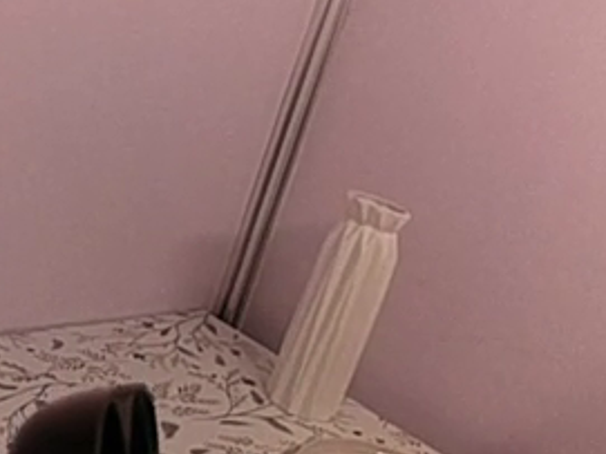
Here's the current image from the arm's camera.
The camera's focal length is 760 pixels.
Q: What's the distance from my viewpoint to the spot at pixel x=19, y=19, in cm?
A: 62.0 centimeters
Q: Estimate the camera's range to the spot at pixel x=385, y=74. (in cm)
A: 92.9 centimeters
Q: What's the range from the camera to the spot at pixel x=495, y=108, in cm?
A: 85.3 centimeters
